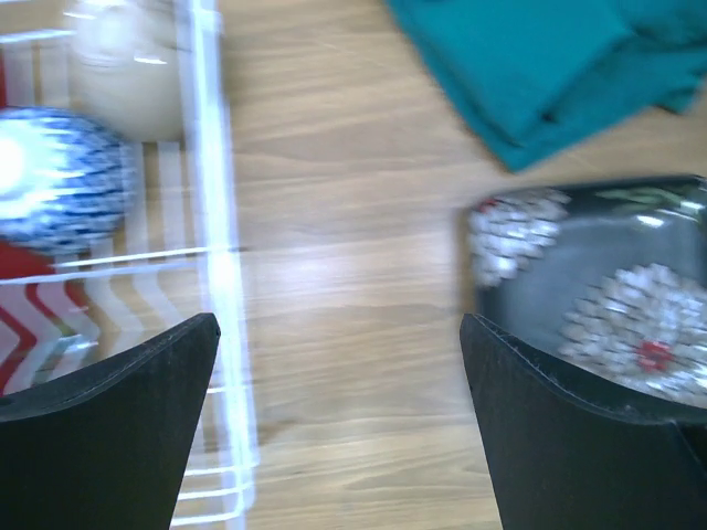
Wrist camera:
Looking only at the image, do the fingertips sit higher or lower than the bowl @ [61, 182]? Lower.
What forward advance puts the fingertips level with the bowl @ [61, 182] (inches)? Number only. 6.1
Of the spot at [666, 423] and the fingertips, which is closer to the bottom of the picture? The spot at [666, 423].
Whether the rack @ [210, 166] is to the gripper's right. No.
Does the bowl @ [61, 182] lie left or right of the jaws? left
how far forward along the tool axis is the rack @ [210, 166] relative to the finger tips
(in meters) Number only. 0.218
